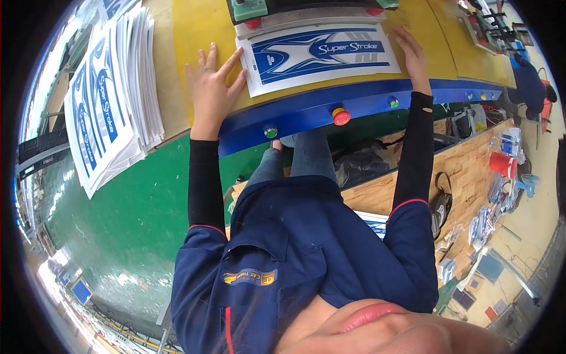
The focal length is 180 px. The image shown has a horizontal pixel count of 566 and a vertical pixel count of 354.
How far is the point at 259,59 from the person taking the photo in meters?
0.276

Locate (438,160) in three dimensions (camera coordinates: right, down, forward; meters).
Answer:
(0.703, -0.094, 0.673)

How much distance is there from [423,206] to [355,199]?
419 mm

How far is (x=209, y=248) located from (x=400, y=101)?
0.521m

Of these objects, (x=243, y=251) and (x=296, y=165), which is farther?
(x=296, y=165)

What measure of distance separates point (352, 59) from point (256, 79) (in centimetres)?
19.1

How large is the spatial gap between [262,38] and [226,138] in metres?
0.226

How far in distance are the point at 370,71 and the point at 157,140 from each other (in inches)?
17.66

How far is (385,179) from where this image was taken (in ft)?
2.238

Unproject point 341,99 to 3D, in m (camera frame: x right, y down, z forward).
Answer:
(0.100, -0.167, 0.343)

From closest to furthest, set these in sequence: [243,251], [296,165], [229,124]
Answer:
[243,251] → [229,124] → [296,165]

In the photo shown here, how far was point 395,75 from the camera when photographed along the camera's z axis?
0.302 metres

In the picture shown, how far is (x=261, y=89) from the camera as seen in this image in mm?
293

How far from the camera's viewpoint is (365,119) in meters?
1.446

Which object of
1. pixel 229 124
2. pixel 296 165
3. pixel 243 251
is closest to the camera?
pixel 243 251

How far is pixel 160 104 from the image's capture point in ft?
0.960

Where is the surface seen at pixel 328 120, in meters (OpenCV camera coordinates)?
(0.079, -0.135, 0.393)

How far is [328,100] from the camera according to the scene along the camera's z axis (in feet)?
1.124

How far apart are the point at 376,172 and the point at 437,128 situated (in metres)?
0.878

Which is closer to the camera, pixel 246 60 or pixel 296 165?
pixel 246 60

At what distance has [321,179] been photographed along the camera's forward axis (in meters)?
0.596

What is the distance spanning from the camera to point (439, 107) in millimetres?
1288

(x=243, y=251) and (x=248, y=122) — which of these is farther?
(x=248, y=122)
